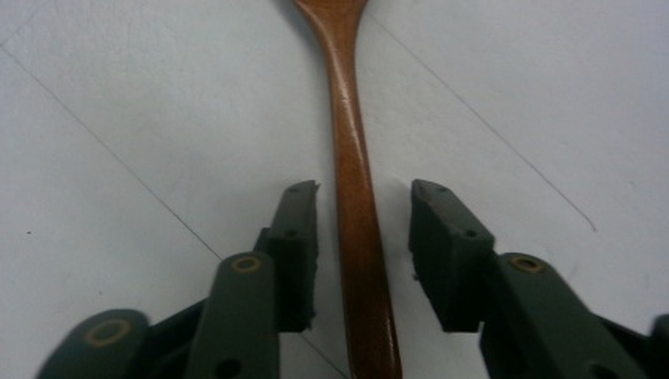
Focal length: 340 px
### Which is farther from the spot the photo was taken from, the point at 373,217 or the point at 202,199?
the point at 202,199

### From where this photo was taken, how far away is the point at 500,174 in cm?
about 11.6 cm

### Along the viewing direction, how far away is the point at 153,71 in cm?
about 11.4 cm

